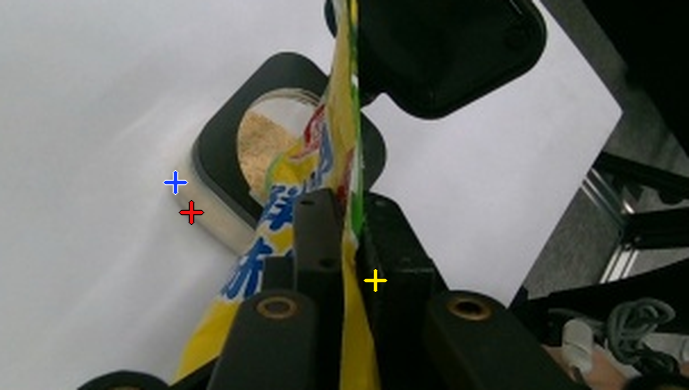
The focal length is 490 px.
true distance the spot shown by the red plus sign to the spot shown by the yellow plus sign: 20 centimetres
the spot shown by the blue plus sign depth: 26 centimetres
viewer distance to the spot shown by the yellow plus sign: 8 centimetres
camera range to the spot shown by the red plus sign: 26 centimetres
